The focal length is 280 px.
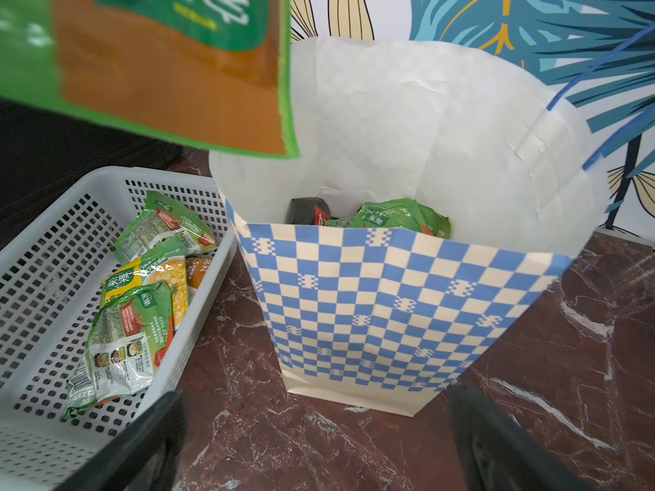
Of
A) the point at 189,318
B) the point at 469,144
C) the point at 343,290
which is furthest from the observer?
the point at 469,144

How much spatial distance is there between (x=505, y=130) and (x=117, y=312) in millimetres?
497

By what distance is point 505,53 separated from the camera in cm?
42.7

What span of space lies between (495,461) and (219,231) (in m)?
0.443

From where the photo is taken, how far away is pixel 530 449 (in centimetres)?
6.6

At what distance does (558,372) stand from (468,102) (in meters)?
0.339

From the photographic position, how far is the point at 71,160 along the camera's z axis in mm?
437

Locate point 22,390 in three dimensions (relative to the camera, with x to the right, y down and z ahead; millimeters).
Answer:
(-375, 166, 326)

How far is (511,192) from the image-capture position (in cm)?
25.6

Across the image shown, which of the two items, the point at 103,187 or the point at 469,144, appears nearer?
the point at 469,144

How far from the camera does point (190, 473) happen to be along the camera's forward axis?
0.293 m

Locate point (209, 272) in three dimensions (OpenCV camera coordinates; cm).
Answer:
(-13.9, 2.9, 31.8)

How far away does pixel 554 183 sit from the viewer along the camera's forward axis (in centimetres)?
20.3

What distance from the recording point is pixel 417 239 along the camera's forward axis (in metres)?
0.134

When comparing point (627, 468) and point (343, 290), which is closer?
point (343, 290)

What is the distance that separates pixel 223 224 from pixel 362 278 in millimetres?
343

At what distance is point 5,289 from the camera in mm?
317

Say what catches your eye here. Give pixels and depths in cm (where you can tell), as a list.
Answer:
- held packet [143,64]
- bag [377,298]: 17.0 cm
